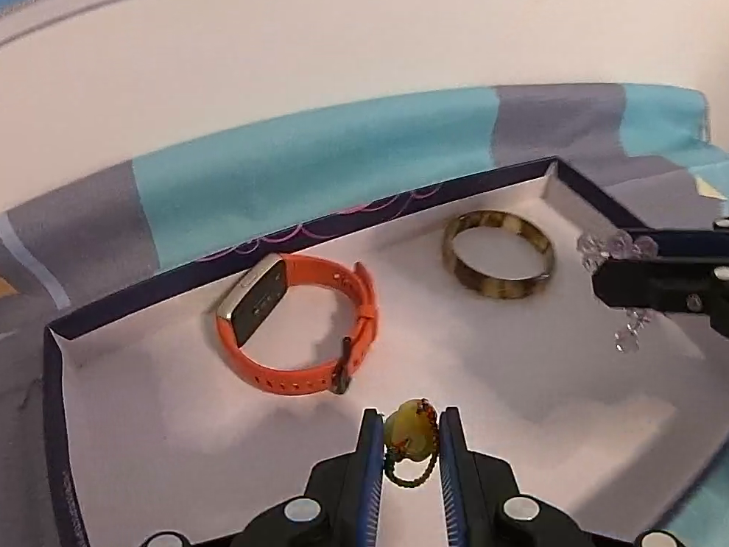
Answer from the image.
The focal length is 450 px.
1. the depth at the orange watch?
0.183 meters
2. The orange watch width?
0.065 meters
